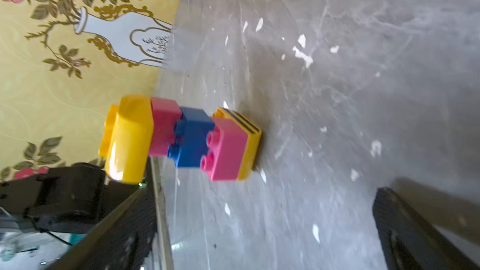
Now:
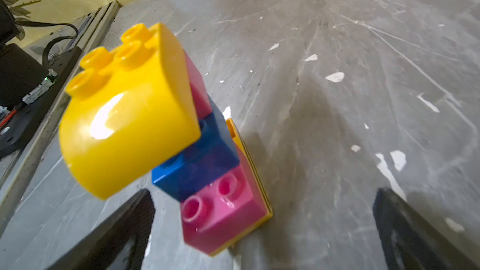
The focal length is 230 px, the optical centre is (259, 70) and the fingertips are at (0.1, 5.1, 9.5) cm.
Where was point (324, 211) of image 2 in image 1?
[283, 107]
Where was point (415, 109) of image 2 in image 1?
[299, 0]
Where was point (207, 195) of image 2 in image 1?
[210, 152]
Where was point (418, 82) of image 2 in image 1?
out of view
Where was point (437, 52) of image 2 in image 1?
out of view
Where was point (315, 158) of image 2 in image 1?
[269, 83]
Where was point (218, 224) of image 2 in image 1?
[218, 160]
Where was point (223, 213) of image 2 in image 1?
[218, 152]
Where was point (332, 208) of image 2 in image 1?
[285, 101]
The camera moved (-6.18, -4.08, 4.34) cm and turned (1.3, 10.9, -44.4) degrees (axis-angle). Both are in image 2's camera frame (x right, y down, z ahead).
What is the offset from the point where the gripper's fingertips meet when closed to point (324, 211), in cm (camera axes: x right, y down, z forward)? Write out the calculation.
Match in image 1: (283, 107)
Lens distortion: small
Corrected for the turn = (283, 107) rotated by (-1.3, -10.9, 44.4) degrees = (208, 102)
Disparity in x = 208 - 324 = -116 px
Pixels from centre = 208 - 259 = -51 px
Depth = (focal length · move right - pixels from centre · move ahead) / disparity = (230 · (-6.18) - (-51) · 4.34) / (-116) = (-1421.4 - (-221.34)) / (-116) = -1200.06 / (-116) = 10.3 cm
Right of the camera ≈ 2.9 cm
Down from the camera ≈ 5.9 cm
From the fingertips = (right, down, depth) - fingertips = (2.9, 5.9, 10.3) - (0.1, 5.1, 9.5) = (2.8, 0.8, 0.8) cm
Would the fingertips close on that exact spot? maybe
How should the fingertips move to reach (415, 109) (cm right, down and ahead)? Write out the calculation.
Match in image 1: (299, 0)
Lens distortion: small
Corrected for the turn = (299, 0) rotated by (-1.3, -10.9, 44.4) degrees = (293, 38)
Disparity in x = 293 - 415 = -122 px
Pixels from centre = 293 - 259 = 34 px
Depth = (focal length · move right - pixels from centre · move ahead) / disparity = (230 · (-6.18) - 34 · 4.34) / (-122) = (-1421.4 - 147.56) / (-122) = -1568.96 / (-122) = 12.9 cm
Right of the camera ≈ 8.7 cm
Down from the camera ≈ 2.0 cm
From the fingertips = (right, down, depth) - fingertips = (8.7, 2.0, 12.9) - (0.1, 5.1, 9.5) = (8.6, -3.1, 3.4) cm
Would the fingertips close on that exact spot? no
